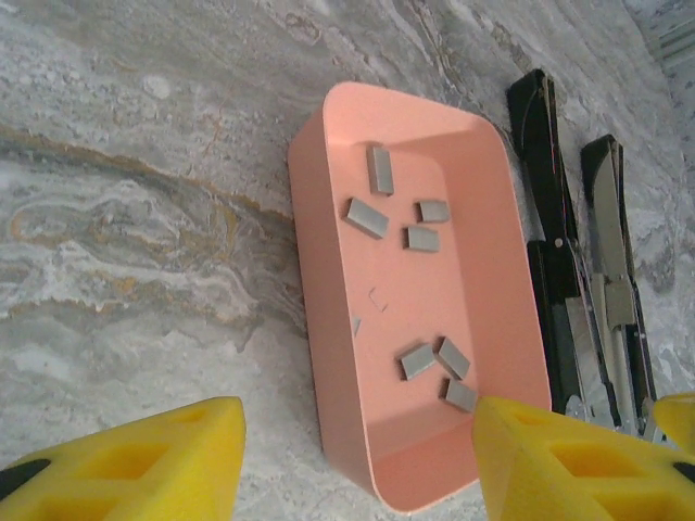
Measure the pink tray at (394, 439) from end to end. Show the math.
Actual size ≈ 18.4 cm
Edges: (393, 91), (446, 497)
Size in pixels = √((446 − 393)² + (497 − 91)²) = 409 px
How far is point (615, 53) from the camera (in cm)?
54.0
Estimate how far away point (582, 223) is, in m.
0.40
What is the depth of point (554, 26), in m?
0.44
